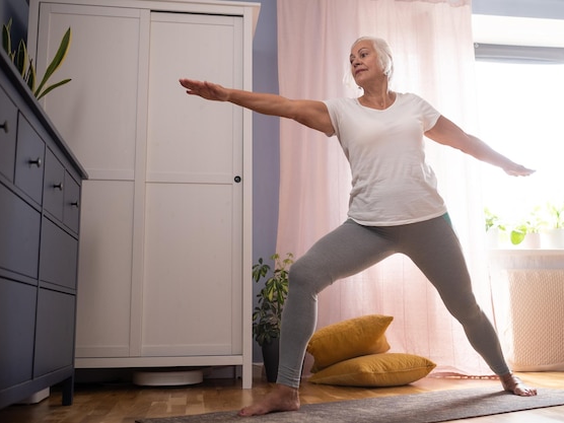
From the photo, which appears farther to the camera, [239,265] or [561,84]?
[561,84]

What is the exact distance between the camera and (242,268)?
2837 mm

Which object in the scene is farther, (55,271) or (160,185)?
(160,185)

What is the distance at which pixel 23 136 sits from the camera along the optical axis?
5.43 feet

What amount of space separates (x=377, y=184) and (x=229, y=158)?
1.00 m

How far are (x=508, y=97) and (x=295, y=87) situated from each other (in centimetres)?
169

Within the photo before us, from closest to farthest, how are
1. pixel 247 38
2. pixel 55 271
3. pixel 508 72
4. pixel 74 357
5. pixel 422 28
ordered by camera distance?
pixel 55 271
pixel 74 357
pixel 247 38
pixel 422 28
pixel 508 72

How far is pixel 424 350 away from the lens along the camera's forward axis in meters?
3.32

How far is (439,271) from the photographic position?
2.12 meters

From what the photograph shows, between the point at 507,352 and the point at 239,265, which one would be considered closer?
the point at 239,265

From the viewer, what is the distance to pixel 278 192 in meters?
3.65

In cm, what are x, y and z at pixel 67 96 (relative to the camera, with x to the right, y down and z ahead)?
(-99, -53, 288)

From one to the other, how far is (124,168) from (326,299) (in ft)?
4.15

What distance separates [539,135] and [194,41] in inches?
100

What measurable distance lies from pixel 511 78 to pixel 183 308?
2902mm

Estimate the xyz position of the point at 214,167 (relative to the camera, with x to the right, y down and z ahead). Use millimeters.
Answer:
(-314, -203, 2901)

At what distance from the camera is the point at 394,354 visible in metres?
2.92

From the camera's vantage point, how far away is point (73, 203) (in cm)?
234

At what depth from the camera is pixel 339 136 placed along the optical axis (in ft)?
7.39

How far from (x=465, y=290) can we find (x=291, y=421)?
30.4 inches

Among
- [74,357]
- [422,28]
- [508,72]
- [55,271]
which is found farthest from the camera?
[508,72]

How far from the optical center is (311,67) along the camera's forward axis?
3559 millimetres

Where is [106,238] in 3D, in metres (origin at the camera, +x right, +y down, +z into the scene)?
(-0.79, 0.12, 2.79)
